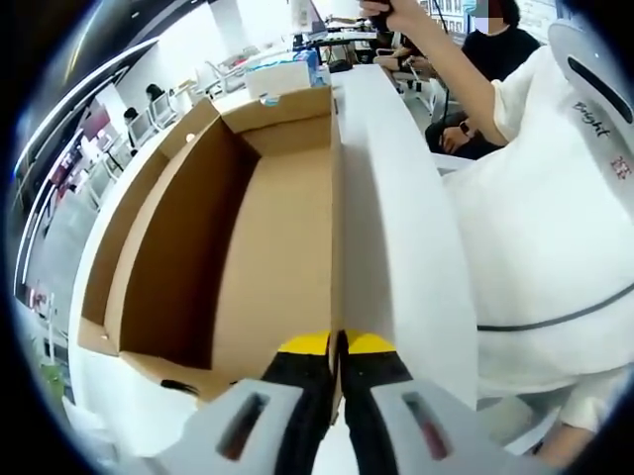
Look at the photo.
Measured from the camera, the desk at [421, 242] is 18 centimetres away.
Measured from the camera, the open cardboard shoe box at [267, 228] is 21 centimetres away.
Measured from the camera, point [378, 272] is 18 centimetres away.
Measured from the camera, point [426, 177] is 22 centimetres away.
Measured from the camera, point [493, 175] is 17 centimetres away.
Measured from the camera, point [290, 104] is 21 centimetres away.
